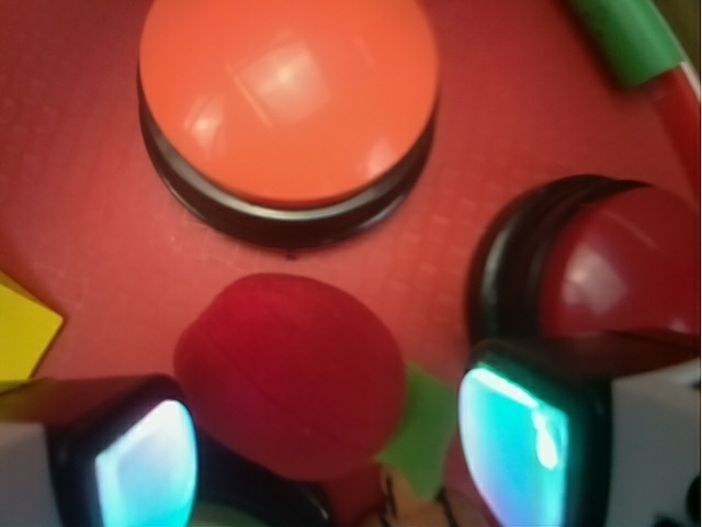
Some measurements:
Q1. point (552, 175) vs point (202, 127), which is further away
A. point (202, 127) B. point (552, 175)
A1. B

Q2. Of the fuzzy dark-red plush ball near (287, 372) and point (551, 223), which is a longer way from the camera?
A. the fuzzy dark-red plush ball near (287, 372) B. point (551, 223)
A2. B

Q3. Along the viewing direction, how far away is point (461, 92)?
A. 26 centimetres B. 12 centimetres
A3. B

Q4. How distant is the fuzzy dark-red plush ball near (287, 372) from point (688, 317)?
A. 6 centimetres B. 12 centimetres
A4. B

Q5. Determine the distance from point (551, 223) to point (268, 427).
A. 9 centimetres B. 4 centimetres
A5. A

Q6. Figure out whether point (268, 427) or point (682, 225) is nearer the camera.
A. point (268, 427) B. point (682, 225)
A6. A

